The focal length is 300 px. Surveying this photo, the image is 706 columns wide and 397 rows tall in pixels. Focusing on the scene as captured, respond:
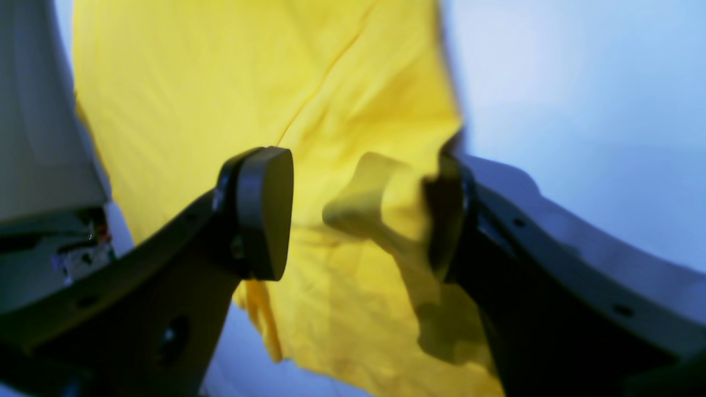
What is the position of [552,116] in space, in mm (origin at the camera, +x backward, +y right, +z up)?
(-88, 59, 24)

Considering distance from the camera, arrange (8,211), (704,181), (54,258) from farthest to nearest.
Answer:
(54,258) → (8,211) → (704,181)

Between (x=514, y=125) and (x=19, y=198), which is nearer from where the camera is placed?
(x=514, y=125)

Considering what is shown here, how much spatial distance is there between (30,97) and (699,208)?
102.6cm

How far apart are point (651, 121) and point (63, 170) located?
3.120ft

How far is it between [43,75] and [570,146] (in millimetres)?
1019

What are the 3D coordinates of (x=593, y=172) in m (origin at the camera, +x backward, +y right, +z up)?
(-0.086, 0.069, 0.007)

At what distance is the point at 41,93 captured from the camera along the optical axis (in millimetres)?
678

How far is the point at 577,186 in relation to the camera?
90 millimetres

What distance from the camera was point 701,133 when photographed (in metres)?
0.07

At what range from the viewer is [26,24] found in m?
0.67

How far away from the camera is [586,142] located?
0.09m

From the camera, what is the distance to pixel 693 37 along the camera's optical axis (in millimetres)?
67

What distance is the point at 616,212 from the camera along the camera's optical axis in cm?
8.5

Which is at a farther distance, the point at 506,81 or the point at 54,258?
the point at 54,258

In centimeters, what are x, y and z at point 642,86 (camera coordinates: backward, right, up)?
(-7.4, 7.2, 2.8)

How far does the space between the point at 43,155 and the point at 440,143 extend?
90.7 cm

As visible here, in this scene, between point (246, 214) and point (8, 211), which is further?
point (8, 211)

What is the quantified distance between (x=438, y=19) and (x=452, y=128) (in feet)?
0.12

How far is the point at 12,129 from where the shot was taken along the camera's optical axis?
2.076 feet

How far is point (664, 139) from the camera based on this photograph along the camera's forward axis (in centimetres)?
7.4

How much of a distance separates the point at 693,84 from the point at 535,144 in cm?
3.5

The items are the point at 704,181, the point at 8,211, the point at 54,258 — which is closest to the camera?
the point at 704,181
